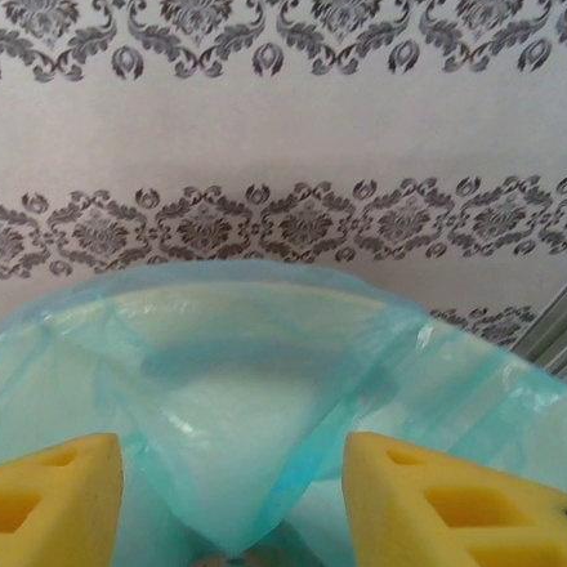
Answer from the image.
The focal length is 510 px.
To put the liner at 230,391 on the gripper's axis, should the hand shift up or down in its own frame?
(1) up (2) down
2
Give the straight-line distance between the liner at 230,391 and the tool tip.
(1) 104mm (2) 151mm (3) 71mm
3
